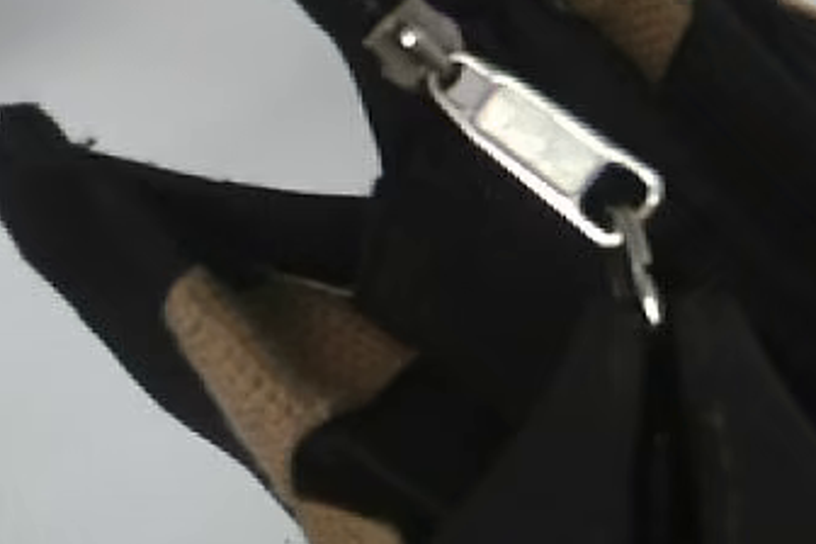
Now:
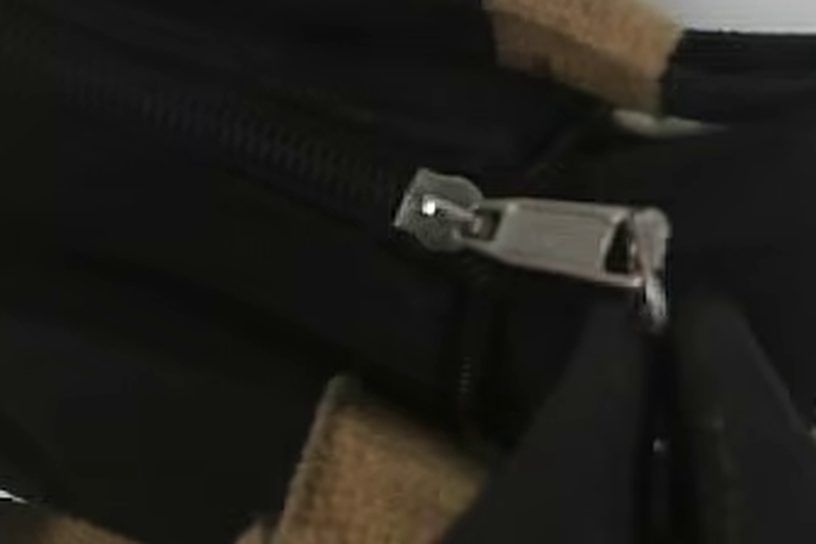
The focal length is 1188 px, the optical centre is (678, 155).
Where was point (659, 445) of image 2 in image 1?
on the gripper
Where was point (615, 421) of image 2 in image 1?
on the gripper
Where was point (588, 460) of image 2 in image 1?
on the gripper
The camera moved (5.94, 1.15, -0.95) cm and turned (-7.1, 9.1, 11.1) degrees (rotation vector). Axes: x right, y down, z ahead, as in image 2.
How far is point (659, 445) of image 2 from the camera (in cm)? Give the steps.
Same point in image 1: it moves with the camera, so can't triangulate
Depth by eye: about 10.9 cm
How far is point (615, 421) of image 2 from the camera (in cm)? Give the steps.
Same point in image 1: it moves with the camera, so can't triangulate
Depth by eye: about 9.3 cm
